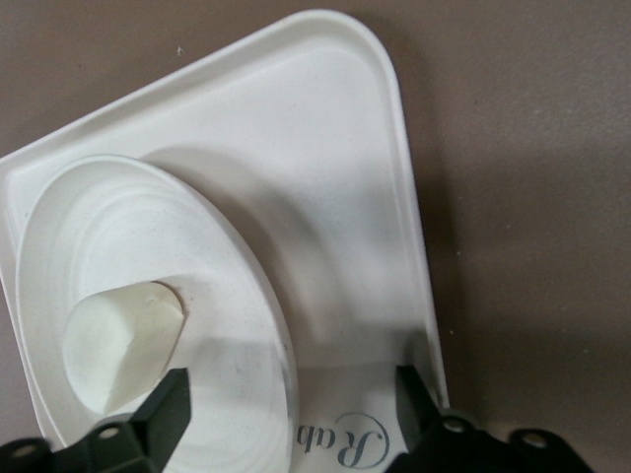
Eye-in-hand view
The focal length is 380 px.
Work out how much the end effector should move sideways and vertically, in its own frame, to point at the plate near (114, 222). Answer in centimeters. It's 10.1 centimeters to the left and 6.3 centimeters up.
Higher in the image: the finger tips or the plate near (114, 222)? In the image, the plate near (114, 222) appears higher than the finger tips.
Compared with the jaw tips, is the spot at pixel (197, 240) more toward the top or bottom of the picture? The spot at pixel (197, 240) is nearer the top of the picture than the jaw tips.
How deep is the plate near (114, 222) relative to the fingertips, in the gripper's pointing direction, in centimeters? The plate near (114, 222) is 5.4 centimeters ahead.
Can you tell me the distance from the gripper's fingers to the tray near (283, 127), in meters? 0.105 meters away.
